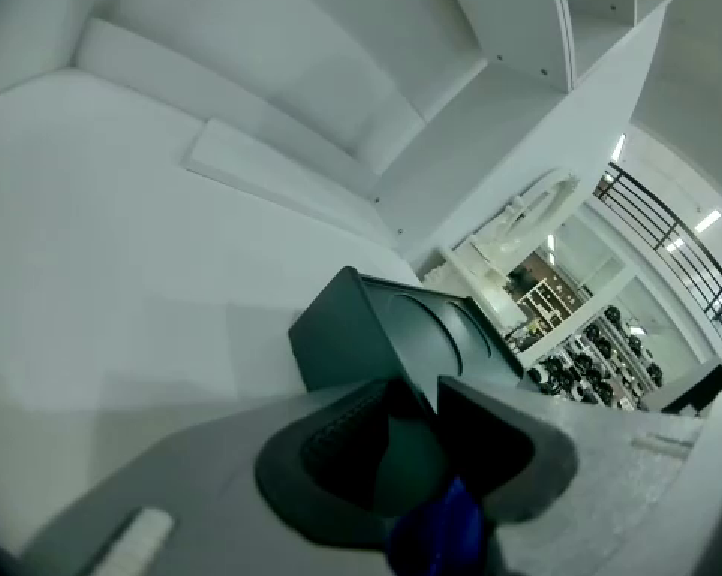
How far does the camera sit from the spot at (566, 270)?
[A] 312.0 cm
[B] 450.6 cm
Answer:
A
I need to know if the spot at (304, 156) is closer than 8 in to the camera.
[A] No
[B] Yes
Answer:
A
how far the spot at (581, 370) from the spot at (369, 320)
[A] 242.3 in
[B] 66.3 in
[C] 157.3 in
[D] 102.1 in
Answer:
C
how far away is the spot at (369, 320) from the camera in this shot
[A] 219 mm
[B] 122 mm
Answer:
B
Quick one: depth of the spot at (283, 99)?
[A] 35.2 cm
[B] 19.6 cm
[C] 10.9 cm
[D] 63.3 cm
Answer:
A
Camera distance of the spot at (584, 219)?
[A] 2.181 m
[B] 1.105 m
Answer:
A
